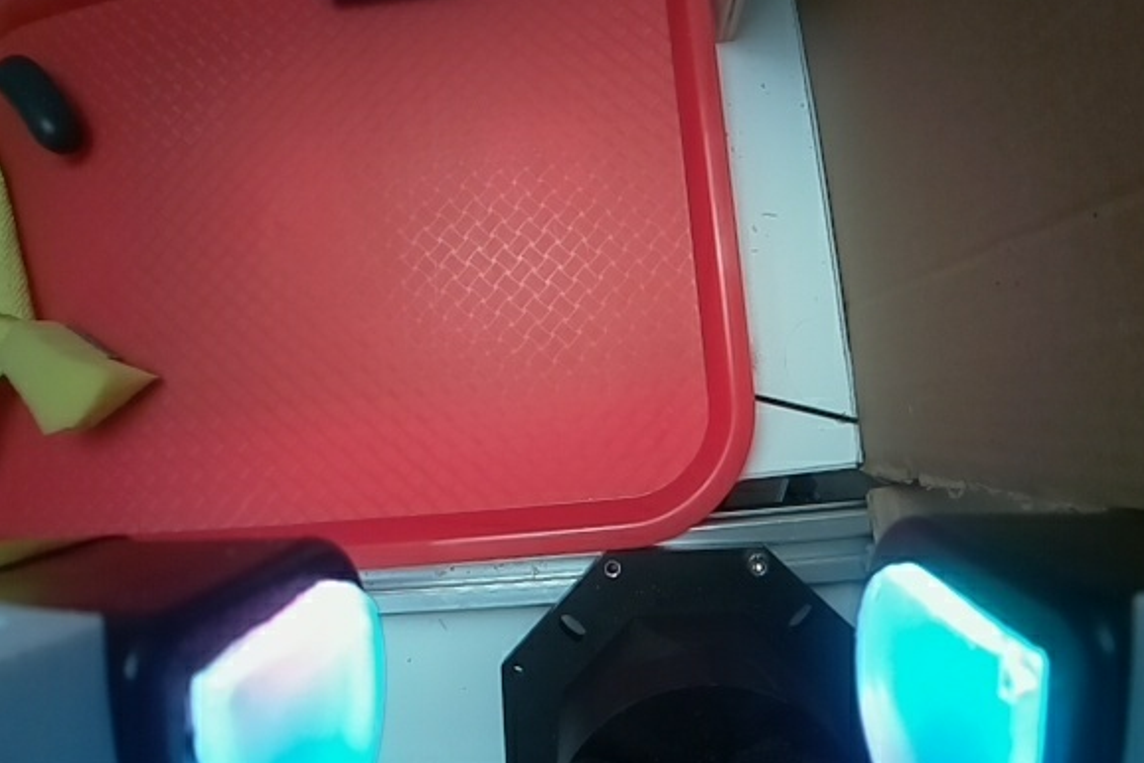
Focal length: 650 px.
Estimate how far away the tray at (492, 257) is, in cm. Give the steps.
Actual size: about 27.1 cm
Edges: (338, 3), (382, 566)
Size in pixels = sqrt((382 - 338)^2 + (566 - 3)^2) = 565 px
Distance from the camera = focal length * actual size / size in pixels = 650 * 27.1 / 565 = 31.2 cm
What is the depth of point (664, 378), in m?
0.302
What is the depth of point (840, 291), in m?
0.303
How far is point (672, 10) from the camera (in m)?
0.306
